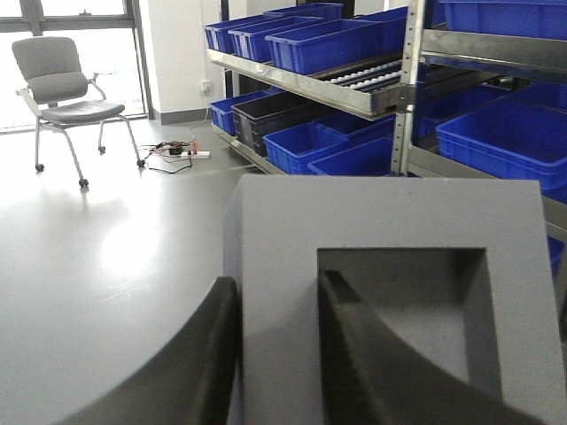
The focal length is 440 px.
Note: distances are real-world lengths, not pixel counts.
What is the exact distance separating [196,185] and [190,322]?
2742mm

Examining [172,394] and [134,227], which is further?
[134,227]

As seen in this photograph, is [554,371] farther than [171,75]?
No

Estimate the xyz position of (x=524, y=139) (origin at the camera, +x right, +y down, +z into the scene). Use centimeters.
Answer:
(87.0, -19.1, 152.9)

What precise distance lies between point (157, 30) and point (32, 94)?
128.3 centimetres

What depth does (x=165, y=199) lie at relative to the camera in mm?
2607

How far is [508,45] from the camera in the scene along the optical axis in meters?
1.204

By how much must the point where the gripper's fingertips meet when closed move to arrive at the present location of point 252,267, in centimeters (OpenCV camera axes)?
(-0.6, -0.9, 0.2)

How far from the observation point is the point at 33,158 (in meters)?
3.203

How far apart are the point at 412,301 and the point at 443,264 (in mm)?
16

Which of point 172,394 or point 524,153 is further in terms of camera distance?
point 524,153

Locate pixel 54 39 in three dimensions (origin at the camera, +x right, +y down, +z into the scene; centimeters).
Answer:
(-147.0, -104.2, 295.7)

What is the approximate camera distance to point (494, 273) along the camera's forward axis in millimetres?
130

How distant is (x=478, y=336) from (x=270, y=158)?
7.753ft

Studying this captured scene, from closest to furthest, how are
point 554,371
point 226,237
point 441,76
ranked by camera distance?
point 554,371 < point 226,237 < point 441,76

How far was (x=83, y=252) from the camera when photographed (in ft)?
6.874

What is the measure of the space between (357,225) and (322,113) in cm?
258.8

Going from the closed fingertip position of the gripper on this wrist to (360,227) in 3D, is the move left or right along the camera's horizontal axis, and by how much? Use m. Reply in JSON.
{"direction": "right", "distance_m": 0.025}

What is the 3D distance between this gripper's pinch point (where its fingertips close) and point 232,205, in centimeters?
3.9

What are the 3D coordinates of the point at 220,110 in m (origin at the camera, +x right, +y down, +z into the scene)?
(-0.371, -0.584, 3.032)

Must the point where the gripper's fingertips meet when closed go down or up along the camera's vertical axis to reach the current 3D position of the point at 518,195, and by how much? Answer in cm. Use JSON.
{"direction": "up", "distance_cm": 3.0}

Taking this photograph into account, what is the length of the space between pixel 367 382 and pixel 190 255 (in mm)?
2048

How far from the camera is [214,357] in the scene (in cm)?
8.0

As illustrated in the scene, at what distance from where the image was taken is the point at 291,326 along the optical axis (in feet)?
0.397

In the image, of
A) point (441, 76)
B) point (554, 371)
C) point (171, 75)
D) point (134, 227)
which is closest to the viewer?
point (554, 371)

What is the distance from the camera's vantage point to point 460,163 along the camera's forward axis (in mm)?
1444

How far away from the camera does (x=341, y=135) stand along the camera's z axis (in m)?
2.319
